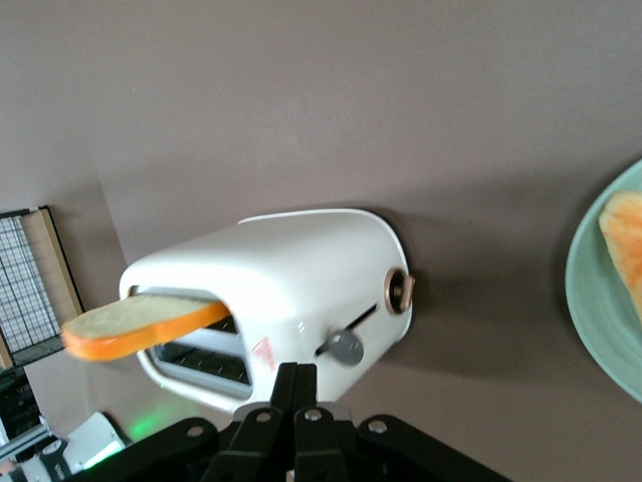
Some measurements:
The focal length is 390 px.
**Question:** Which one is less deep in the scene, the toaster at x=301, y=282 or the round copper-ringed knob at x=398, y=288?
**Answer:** toaster

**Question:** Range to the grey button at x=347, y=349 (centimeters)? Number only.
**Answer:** 23.6

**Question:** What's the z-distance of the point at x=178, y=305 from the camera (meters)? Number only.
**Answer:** 0.292

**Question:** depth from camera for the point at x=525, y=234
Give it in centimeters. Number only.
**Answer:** 28.5

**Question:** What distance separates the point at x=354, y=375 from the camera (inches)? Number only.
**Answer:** 10.8

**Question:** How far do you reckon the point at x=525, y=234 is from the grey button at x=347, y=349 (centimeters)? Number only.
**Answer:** 16.1

